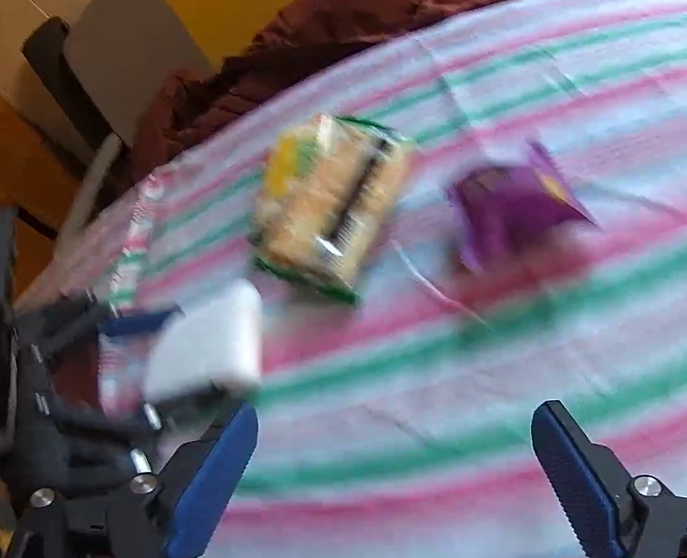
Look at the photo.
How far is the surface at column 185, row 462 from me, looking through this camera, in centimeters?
Approximately 8.1 centimeters.
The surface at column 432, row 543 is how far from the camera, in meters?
The surface at column 432, row 543 sits about 0.122 meters away.
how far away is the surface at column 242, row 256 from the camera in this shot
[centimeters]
About 25.9 centimeters.
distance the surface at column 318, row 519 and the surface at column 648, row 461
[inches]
That's roughly 5.4 inches.
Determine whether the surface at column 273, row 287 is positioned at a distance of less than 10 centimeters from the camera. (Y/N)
N
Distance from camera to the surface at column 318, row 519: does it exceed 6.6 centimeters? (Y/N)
Y
